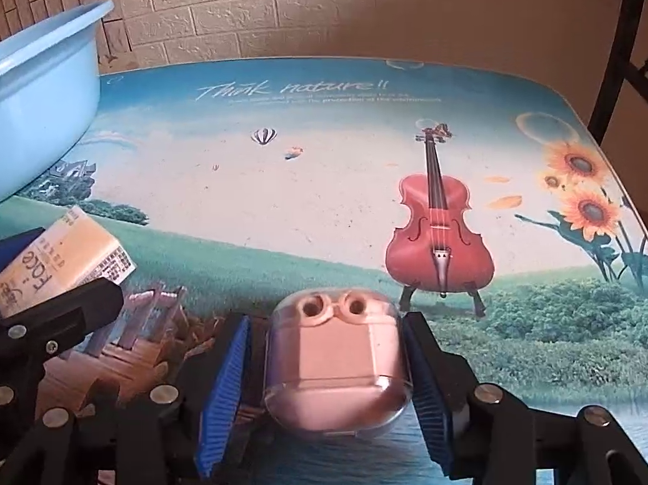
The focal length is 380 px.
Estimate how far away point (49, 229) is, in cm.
14.5
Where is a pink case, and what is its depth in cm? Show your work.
Location: (337, 366)
Endpoints: (265, 362), (405, 362)
Span in pixels = 405 − 265 = 140 px
Actual span ≈ 3.8 cm
Distance from the camera = focal length × actual span / span in pixels = 380 × 3.8 / 140 = 10.3 cm
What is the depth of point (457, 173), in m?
0.20
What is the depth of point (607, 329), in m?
0.12
